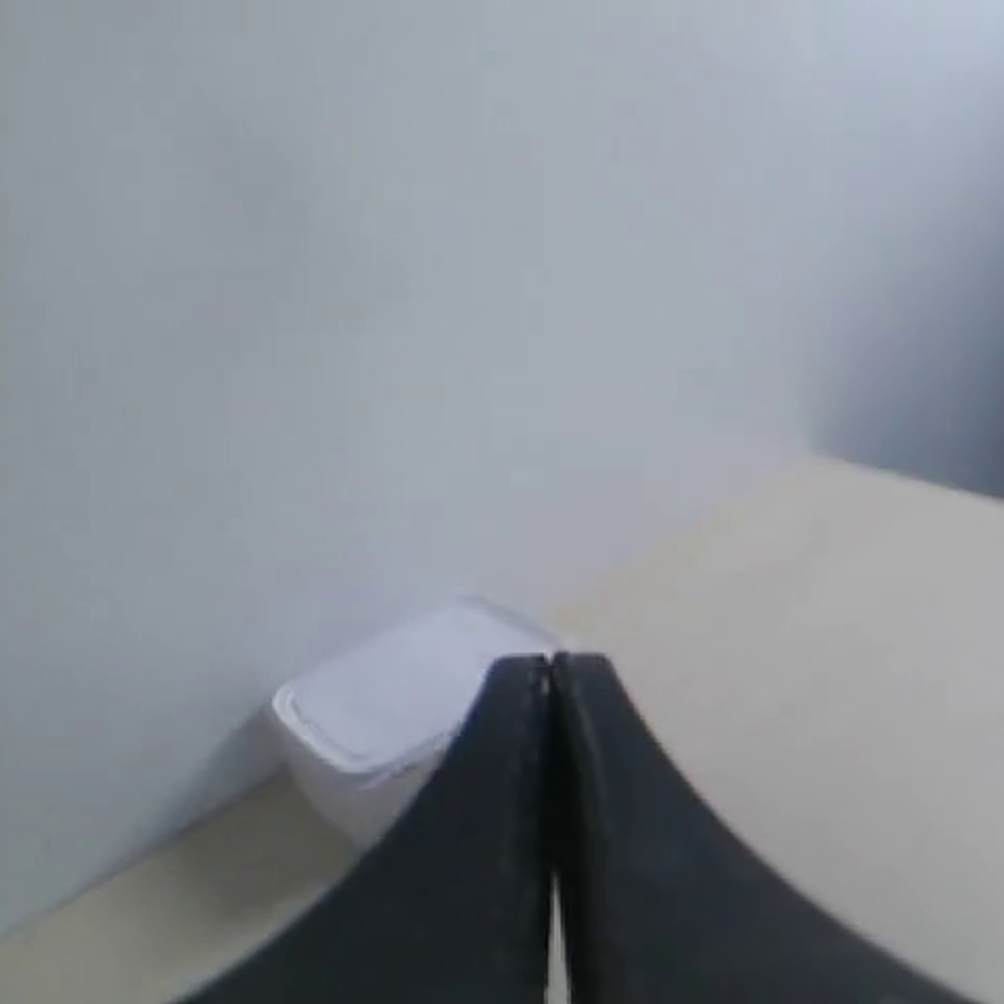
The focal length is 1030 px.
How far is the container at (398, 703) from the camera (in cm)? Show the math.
Physical size ≈ 18.5 cm
Edge pixels: (303, 792), (478, 601)
Apparent size = √((478 − 303)² + (792 − 601)²) = 259 px
Distance from the camera = focal length × physical size / apparent size = 1030 × 18.5 / 259 = 73.6 cm
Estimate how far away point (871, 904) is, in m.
0.558
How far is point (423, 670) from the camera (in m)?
0.705
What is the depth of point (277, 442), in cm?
64.5
